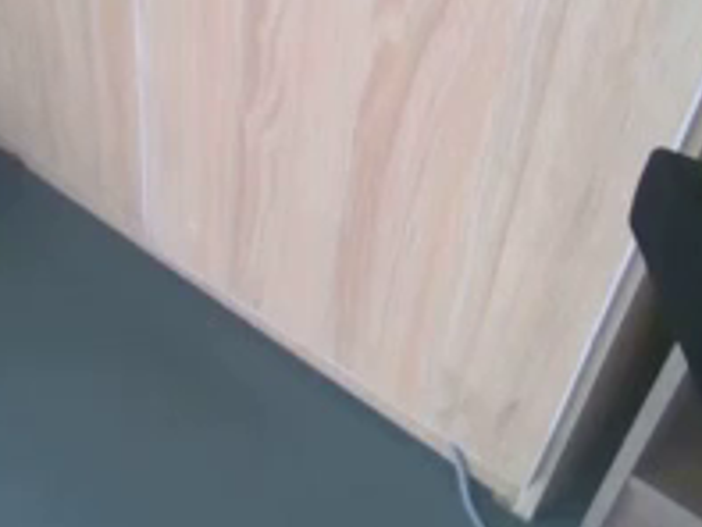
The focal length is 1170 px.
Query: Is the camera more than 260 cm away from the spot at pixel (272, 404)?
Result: no
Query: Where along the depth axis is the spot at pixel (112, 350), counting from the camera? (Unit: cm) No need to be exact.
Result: It's about 112 cm away.
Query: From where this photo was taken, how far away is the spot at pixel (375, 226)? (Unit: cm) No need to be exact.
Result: Around 94 cm.
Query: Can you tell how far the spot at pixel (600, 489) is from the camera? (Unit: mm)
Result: Roughly 1052 mm.
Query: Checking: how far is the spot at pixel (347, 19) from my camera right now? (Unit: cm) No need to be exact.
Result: Estimated at 82 cm.
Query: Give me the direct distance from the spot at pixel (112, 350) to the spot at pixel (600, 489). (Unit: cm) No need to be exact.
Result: Just about 45 cm.
